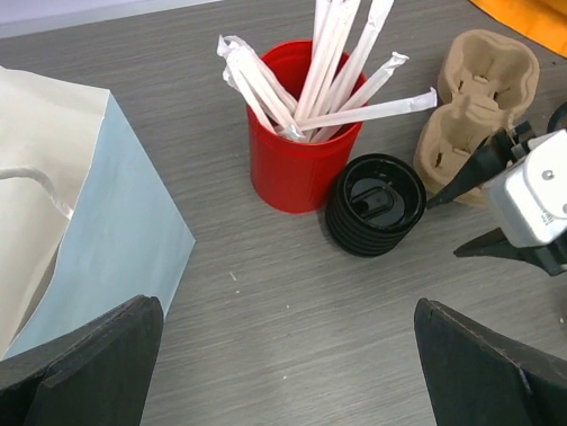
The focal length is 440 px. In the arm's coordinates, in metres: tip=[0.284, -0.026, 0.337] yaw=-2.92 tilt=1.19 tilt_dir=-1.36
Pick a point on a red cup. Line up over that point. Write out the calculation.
Red cup: pixel (294, 175)
Going straight down, the gripper lands at: (275, 366)
Error right in the picture ≈ 0.014 m
Error up in the picture ≈ 0.167 m
Picture right, in the arm's axes = (cos(yaw), sin(yaw)) = (cos(-2.92), sin(-2.92)) = (-0.976, -0.220)
Picture up, in the arm's axes = (-sin(yaw), cos(yaw)) = (0.220, -0.976)
Move = error right × picture right + error up × picture up = 0.014 × (-0.976, -0.220) + 0.167 × (0.220, -0.976) = (0.023, -0.166) m
New position = tip + move = (0.284, -0.026) + (0.023, -0.166) = (0.307, -0.192) m
Length of the move = √(0.023² + (-0.166)²) = 0.168 m
Lined up before moving (within 0.02 m)? 0.168 ≥ 0.02, so no
